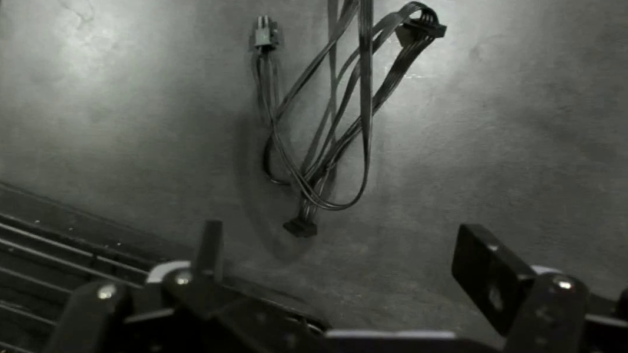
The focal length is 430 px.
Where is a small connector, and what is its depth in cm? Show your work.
Location: (265, 40)
Edge pixels: (265, 15), (265, 49)
Span in pixels = 49 - 15 = 34 px
Actual span ≈ 2.3 cm
Distance from the camera = focal length · actual span / span in pixels = 430 · 2.3 / 34 = 29.1 cm
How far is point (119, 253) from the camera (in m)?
0.302
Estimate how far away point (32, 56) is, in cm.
31.4
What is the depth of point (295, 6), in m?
0.304
